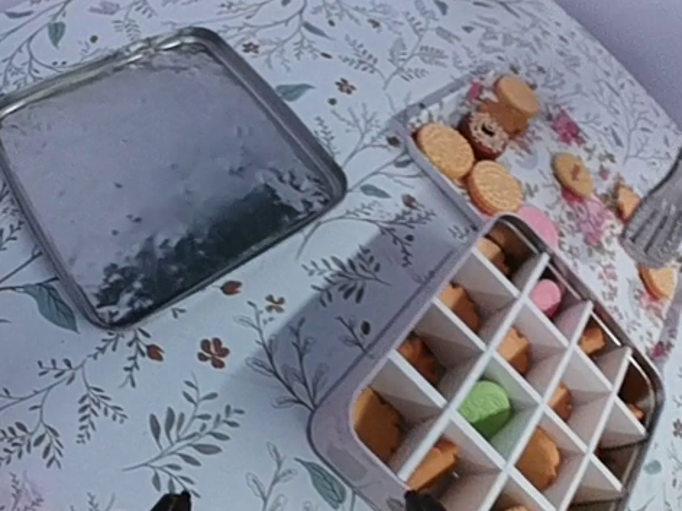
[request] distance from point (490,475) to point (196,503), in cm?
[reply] 14.8 cm.
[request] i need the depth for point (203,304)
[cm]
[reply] 26.1 cm.
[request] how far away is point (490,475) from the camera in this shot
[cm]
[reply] 22.8 cm.
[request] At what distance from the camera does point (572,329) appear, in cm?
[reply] 28.6 cm.
